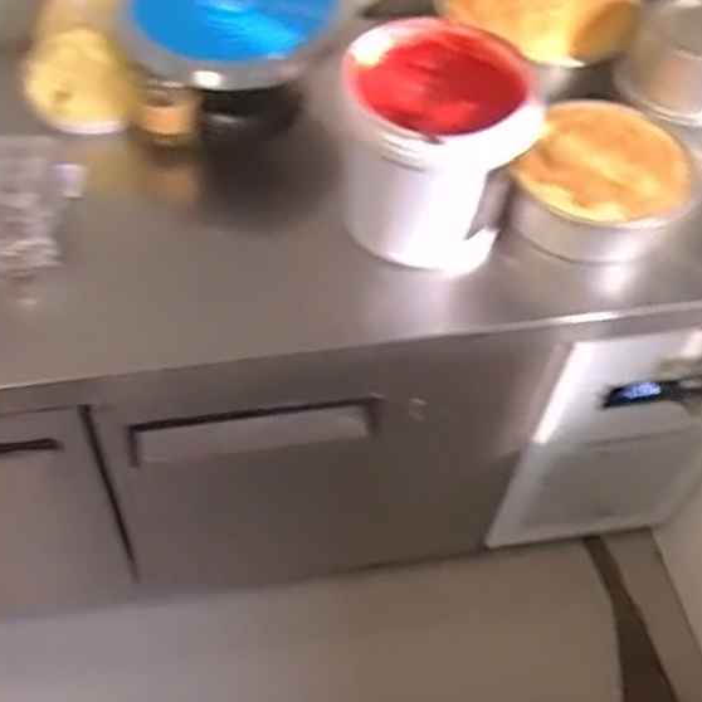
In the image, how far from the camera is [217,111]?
1.197m

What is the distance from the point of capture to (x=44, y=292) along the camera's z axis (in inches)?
42.67

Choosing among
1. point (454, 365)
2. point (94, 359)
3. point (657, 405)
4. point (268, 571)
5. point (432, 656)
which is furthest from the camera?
point (432, 656)

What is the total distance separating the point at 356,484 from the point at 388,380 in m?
0.264

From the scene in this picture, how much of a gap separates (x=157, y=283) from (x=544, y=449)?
58.9 centimetres

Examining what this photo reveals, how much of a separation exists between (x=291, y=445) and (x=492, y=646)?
0.724 meters

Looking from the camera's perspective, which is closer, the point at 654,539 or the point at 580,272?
the point at 580,272

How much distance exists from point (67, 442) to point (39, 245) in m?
0.230

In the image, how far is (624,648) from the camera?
160.8 centimetres

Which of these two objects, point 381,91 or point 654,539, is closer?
point 381,91

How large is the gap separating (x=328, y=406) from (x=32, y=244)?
39.6 cm

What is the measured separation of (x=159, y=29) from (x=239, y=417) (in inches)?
19.44

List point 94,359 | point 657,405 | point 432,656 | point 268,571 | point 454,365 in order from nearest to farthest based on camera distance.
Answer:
point 94,359 → point 454,365 → point 657,405 → point 268,571 → point 432,656

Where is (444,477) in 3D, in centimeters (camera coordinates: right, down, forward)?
(13.6, 18.5, 131.8)

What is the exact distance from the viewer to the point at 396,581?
1.712m

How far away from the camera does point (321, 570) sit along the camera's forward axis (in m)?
1.506

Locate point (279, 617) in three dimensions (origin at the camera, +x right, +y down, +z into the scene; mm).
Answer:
(-135, 510, 1689)

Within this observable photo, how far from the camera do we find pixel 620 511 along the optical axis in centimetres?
150.5

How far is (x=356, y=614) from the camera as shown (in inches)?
67.06

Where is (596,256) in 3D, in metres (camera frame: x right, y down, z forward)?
(0.287, -0.109, 1.111)

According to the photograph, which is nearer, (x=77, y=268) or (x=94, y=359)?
(x=94, y=359)

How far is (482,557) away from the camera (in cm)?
171.9

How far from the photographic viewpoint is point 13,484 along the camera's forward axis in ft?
3.576
